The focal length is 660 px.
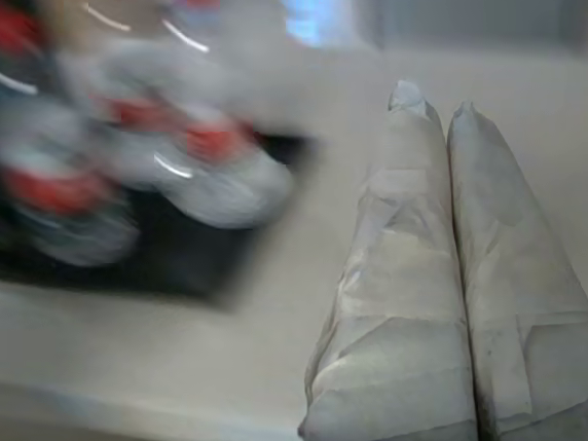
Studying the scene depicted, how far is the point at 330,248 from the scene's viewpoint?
555mm

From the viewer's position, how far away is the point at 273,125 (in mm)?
718

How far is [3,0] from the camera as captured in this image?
55.6cm

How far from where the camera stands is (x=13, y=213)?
597mm

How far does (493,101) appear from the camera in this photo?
705 mm

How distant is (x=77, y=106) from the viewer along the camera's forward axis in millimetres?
586

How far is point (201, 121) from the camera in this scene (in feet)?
1.951
